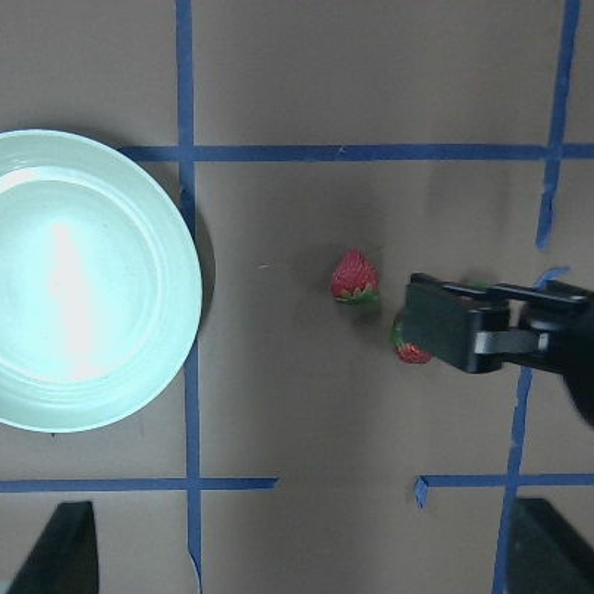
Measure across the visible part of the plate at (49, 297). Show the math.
Real span ≈ 19.6 cm
Edge pixels: (46, 131), (46, 430)
Span in the image = 430 − 131 = 299 px
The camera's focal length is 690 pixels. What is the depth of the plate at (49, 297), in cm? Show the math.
Depth = focal length × real span / span in the image = 690 × 19.6 / 299 = 45.2 cm
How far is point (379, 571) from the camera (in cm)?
53.5
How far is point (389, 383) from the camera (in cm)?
49.0
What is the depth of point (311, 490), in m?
0.513
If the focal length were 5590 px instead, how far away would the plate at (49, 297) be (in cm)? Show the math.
Depth = focal length × real span / span in the image = 5590 × 19.6 / 299 = 366.4 cm
